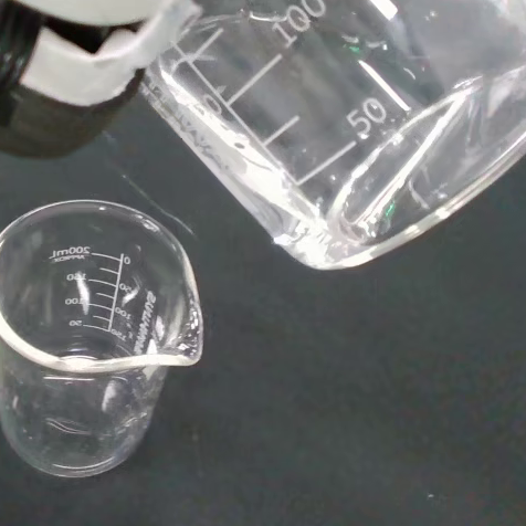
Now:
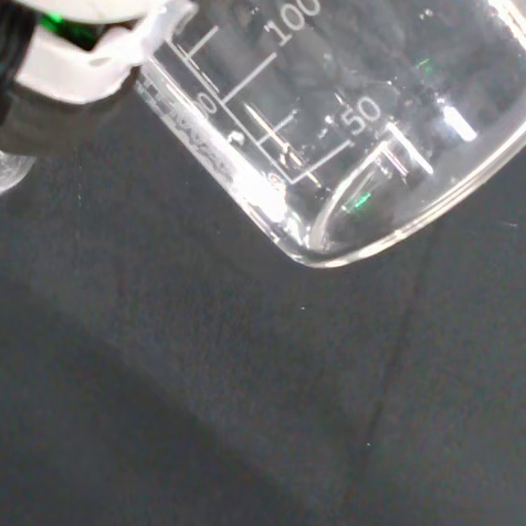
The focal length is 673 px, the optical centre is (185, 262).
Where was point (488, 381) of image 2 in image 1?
out of view
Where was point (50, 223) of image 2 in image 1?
[175, 471]
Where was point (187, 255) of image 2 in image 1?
[303, 472]
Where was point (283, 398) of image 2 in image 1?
out of view
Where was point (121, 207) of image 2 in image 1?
[233, 440]
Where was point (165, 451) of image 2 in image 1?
out of view
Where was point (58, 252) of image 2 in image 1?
[186, 496]
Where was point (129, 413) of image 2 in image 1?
out of view
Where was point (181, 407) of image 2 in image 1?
out of view
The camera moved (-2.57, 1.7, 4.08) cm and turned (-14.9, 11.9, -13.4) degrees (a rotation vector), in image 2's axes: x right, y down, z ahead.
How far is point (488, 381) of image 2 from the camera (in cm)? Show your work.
In image 1: out of view, so can't triangulate
Depth ~ 33.1 cm
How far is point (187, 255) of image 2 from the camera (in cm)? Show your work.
In image 1: (303, 472)
Lens distortion: small
Without the rotation = (303, 472) rotated by (14.9, -11.9, 13.4) degrees = (131, 295)
Shift in x = 131 - 187 = -56 px
Pixels from centre = 131 - 185 = -54 px
Depth = (focal length * move right - pixels from centre * move ahead) / shift = (673 * (-2.57) - (-54) * 4.08) / (-56) = (-1729.61 - (-220.32)) / (-56) = -1509.29 / (-56) = 27.0 cm
